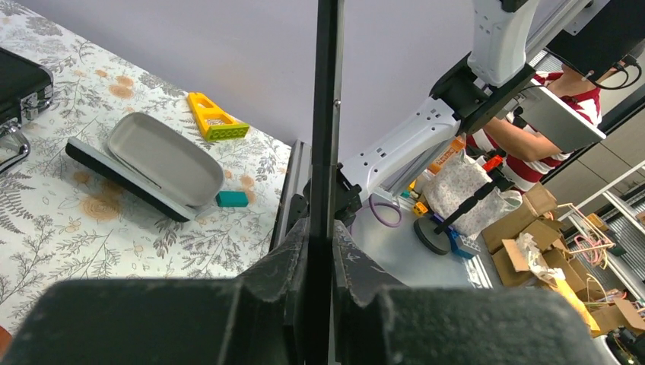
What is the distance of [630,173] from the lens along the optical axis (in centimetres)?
369.5

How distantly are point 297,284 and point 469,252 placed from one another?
0.874 metres

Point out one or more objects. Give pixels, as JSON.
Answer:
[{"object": "shaft", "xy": [327, 114]}]

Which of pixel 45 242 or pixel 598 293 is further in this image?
pixel 598 293

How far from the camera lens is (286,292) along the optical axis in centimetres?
7.0

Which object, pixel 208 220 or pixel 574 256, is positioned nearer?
pixel 208 220

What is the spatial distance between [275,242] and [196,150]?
0.196m

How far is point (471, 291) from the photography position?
0.034m

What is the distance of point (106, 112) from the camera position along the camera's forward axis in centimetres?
54.3

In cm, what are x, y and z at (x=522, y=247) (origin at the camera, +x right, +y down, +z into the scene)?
(170.0, 52.8, 278.4)

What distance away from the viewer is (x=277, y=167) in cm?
69.8

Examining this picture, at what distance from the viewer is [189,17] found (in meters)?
0.652

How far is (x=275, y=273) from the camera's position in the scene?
8.5 cm

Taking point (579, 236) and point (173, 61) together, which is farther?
point (579, 236)

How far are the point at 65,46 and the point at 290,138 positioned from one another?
476mm

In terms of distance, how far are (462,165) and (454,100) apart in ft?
1.364

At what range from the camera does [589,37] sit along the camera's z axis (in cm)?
72.3

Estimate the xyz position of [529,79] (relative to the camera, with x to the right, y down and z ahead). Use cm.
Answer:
(30.0, -15.6, 47.4)
